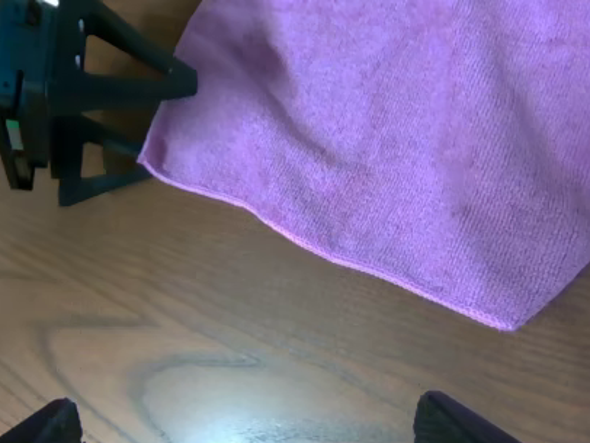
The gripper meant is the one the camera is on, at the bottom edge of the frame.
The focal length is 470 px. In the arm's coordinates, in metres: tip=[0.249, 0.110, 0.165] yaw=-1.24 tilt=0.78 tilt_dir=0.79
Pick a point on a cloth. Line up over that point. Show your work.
Cloth: at (422, 129)
Spot straight below the gripper: (371, 401)
Gap right in the image ≈ 0.039 m
Gap up in the image ≈ 0.150 m
Image right, in the arm's axes = (cos(yaw), sin(yaw)) = (cos(-1.24), sin(-1.24)) = (0.325, -0.946)
Image up, in the arm's axes = (-sin(yaw), cos(yaw)) = (0.946, 0.325)
Move = gap right × image right + gap up × image up = 0.039 × (0.325, -0.946) + 0.150 × (0.946, 0.325) = (0.155, 0.012) m
New position = tip + move = (0.249, 0.110) + (0.155, 0.012) = (0.404, 0.122) m
Distance to move = √(0.155² + 0.012²) = 0.155 m
Lined up already (within 0.02 m)? 0.155 ≥ 0.02, so no
